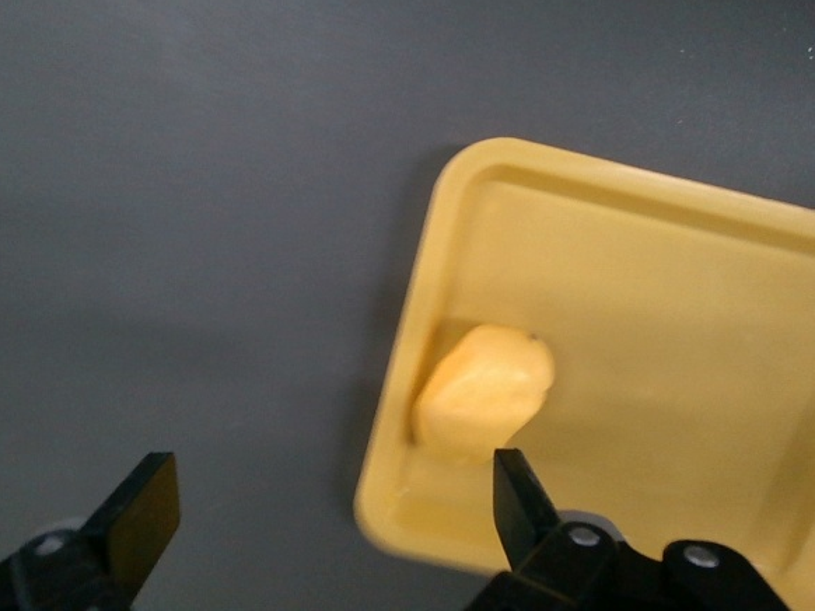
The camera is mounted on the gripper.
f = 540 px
[INFO] the yellow-orange plastic tray at 667,289 fingertip range: 26 centimeters
